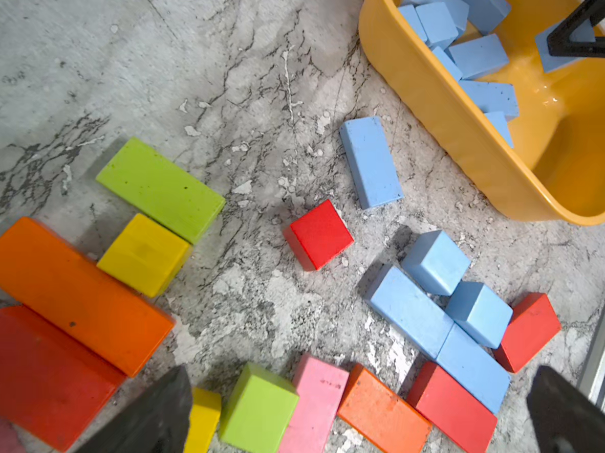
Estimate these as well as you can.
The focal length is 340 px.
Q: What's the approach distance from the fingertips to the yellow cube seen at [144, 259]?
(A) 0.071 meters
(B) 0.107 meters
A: (A)
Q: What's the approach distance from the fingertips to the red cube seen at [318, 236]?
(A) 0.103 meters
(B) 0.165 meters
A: (A)
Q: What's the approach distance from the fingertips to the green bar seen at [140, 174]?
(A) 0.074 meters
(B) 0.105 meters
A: (B)
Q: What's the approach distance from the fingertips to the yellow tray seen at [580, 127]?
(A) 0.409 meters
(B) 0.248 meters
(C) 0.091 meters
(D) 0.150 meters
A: (B)
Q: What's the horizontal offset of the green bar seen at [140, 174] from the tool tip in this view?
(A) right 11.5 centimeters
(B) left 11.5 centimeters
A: (B)
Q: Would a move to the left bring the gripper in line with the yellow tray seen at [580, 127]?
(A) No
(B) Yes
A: (A)
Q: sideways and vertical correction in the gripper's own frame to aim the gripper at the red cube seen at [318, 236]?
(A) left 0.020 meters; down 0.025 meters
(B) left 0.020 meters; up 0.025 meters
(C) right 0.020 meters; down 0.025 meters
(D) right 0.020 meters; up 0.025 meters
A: (A)
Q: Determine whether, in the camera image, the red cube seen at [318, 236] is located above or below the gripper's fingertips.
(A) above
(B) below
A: (A)
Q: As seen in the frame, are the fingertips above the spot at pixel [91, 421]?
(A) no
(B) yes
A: (B)
